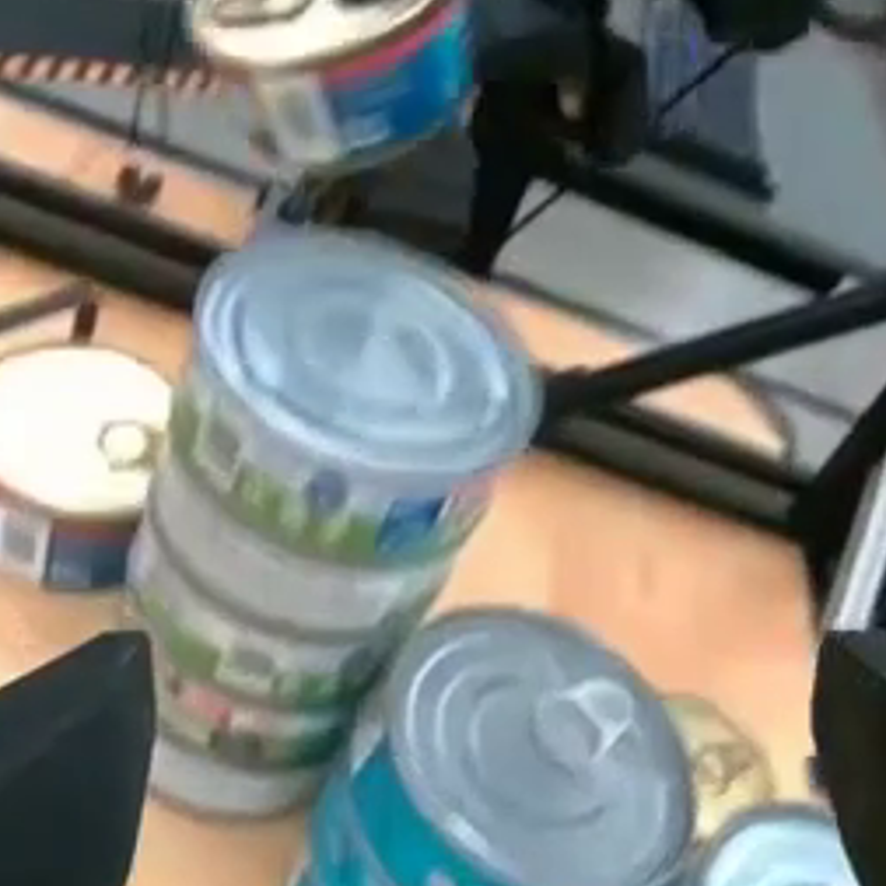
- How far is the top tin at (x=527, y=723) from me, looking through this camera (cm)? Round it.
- ~30 cm
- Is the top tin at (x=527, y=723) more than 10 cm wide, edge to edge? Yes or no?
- no
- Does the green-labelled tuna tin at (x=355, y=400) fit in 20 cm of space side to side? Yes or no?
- yes
